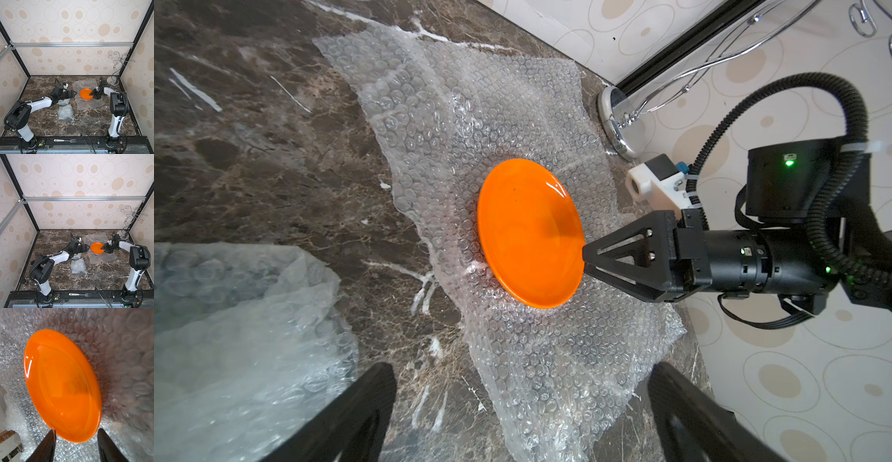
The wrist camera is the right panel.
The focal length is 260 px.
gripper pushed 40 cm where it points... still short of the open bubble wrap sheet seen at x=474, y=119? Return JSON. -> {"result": false}
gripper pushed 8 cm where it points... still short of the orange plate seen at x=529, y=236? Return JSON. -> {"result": true}
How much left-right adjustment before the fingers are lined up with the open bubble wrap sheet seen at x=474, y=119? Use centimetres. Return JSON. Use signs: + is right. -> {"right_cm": -4.9}
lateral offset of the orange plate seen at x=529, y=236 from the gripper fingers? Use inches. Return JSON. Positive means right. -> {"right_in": 0.4}
